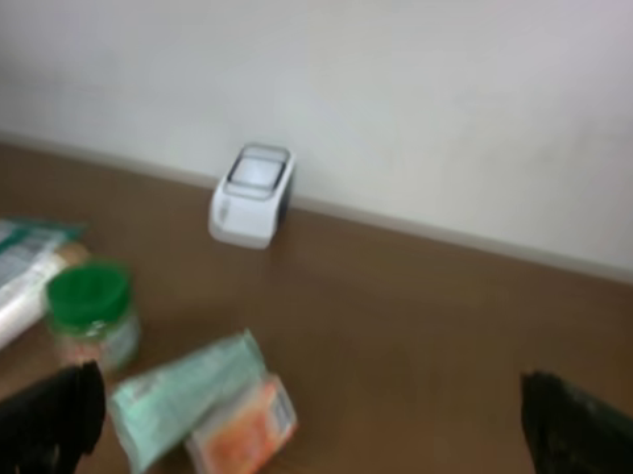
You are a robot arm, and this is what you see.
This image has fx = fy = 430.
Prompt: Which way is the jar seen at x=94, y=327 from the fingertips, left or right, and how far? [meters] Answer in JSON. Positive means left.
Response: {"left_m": 0.176}

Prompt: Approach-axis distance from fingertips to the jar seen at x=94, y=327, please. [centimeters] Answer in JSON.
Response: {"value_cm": 21.8}

